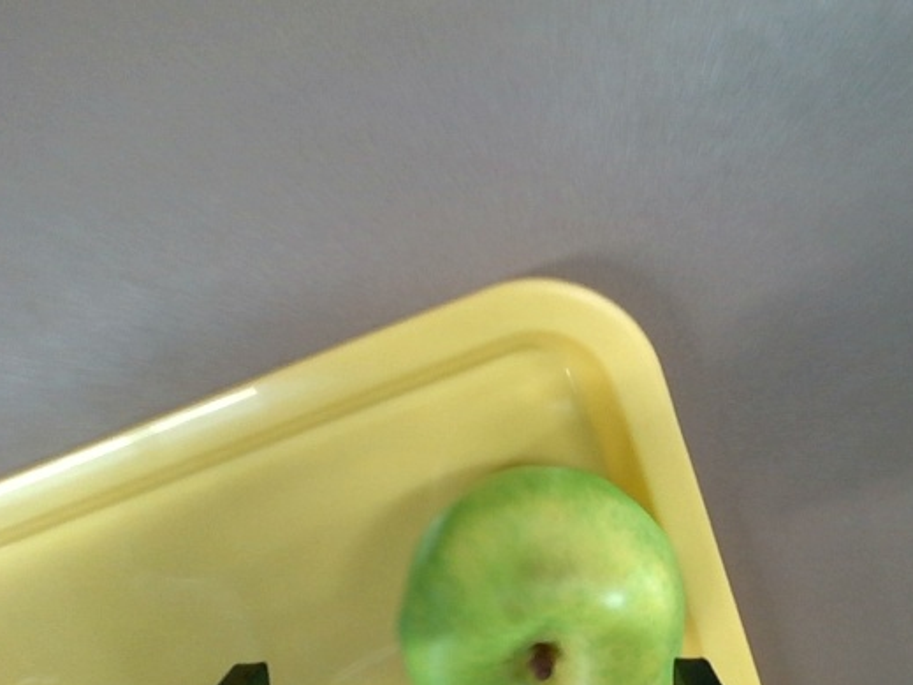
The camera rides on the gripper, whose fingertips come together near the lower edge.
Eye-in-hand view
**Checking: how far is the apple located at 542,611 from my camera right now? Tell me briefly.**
Roughly 0.167m from the viewpoint.

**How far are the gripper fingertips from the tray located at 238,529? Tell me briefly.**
0.098m away.

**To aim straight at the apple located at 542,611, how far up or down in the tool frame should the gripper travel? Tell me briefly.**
A correction of 0.013m up.

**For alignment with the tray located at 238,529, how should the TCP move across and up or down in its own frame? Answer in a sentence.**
The gripper should go 0.078m left and 0.020m up.

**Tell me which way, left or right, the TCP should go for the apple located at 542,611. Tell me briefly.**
Hmm, right.

